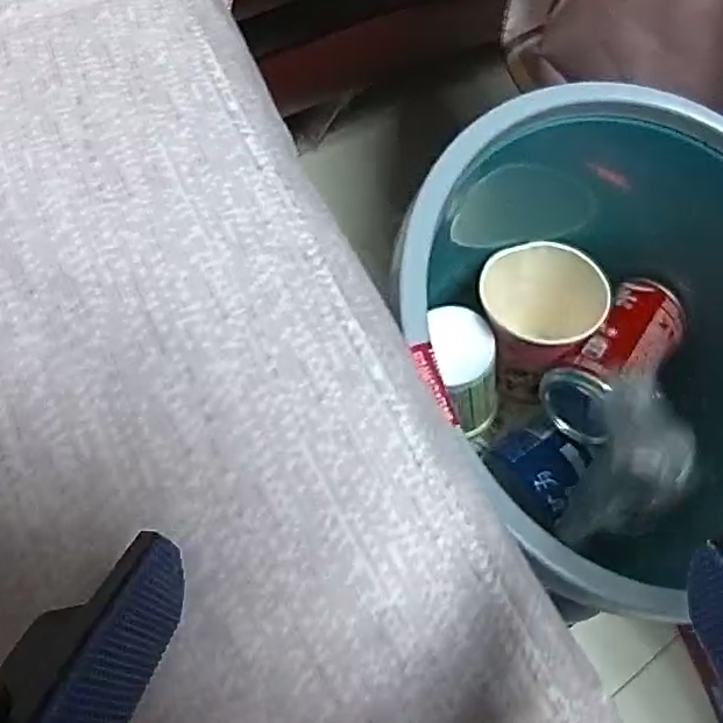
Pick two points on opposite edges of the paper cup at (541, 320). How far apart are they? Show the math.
Actual span ≈ 6.9 cm
Endpoints: (493, 331), (610, 305)
Span in the image = √((610 - 493)² + (331 - 305)²) = 120 px
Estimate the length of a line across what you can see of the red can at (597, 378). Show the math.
Actual span ≈ 10.5 cm
Endpoints: (559, 429), (667, 288)
Span in the image = √((667 - 559)² + (429 - 288)²) = 178 px
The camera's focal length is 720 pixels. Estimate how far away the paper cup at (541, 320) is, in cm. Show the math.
Depth = focal length · actual span / span in the image = 720 · 6.9 / 120 = 41.4 cm
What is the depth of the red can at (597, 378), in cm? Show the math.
Depth = focal length · actual span / span in the image = 720 · 10.5 / 178 = 42.5 cm
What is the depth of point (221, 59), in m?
0.20
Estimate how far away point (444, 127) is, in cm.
81.3
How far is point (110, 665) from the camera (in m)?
0.08
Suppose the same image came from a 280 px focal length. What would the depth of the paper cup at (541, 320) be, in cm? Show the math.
Depth = focal length · actual span / span in the image = 280 · 6.9 / 120 = 16.1 cm
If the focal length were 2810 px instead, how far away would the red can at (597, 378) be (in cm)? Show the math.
Depth = focal length · actual span / span in the image = 2810 · 10.5 / 178 = 165.8 cm
